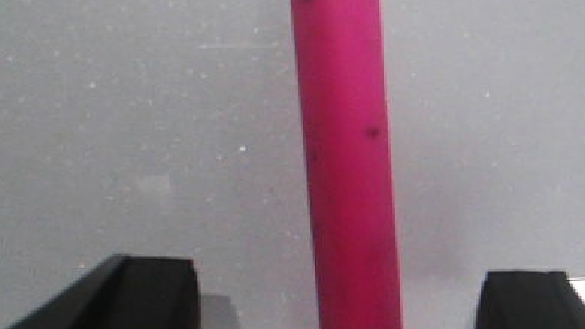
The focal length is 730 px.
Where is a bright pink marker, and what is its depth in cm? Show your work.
Location: (336, 8)
Edge pixels: (315, 250), (395, 244)
Size in pixels = sqrt((395 - 315)^2 + (250 - 244)^2) = 80 px
Actual size: about 1.4 cm
Distance = focal length * actual size / size in pixels = 730 * 1.4 / 80 = 12.8 cm
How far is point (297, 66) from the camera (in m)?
0.129
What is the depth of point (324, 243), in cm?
12.9
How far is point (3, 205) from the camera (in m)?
0.138
